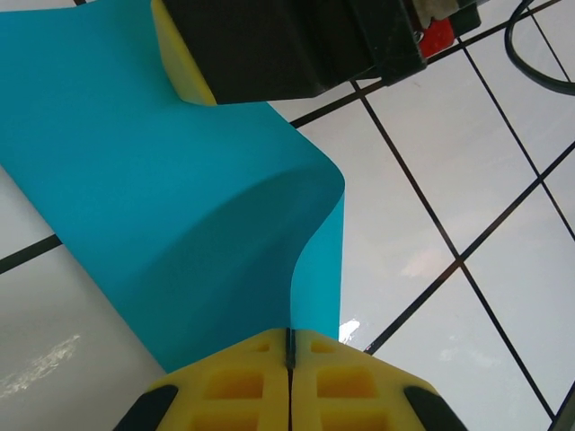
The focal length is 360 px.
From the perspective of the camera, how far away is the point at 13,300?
0.344 feet

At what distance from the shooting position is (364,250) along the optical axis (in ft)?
0.525

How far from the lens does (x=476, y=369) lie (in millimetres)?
171

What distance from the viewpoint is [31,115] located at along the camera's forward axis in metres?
0.116

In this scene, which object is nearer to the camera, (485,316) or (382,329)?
(382,329)

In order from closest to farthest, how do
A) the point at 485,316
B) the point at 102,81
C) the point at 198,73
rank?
the point at 198,73 → the point at 102,81 → the point at 485,316

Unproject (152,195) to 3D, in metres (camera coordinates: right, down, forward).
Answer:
(-0.048, -0.008, 0.128)

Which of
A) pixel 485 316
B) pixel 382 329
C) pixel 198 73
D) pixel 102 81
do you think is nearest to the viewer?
pixel 198 73

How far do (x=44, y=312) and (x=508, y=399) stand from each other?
0.677 feet

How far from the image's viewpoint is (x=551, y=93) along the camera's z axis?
0.846 ft

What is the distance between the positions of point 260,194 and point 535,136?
20.7cm

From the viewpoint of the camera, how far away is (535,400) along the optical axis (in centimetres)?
18.3

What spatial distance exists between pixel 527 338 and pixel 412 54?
0.619 ft

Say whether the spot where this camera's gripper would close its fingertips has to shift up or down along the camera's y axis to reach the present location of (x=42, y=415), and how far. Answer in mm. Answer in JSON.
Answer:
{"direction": "down", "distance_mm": 23}

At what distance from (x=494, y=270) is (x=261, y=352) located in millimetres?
164

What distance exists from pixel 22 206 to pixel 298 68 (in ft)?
0.312

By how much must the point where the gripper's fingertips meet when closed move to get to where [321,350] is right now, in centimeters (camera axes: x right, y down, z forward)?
(0.6, -0.5, -1.5)

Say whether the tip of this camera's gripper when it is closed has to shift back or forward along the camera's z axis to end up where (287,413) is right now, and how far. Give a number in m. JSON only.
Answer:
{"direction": "back", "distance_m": 0.037}

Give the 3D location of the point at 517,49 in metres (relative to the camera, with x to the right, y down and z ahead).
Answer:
(0.165, -0.120, 0.251)

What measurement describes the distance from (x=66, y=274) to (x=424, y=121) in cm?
18.2

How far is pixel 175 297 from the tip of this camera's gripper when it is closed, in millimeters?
51

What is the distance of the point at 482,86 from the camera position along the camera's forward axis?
8.84 inches

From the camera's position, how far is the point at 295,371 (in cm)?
6.9

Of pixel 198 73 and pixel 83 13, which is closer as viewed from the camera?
pixel 198 73

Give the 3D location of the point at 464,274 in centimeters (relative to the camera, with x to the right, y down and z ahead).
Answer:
(9.2, 2.9, 18.2)

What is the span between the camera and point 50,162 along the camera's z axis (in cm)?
11.6

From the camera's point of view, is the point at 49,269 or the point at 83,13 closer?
the point at 49,269
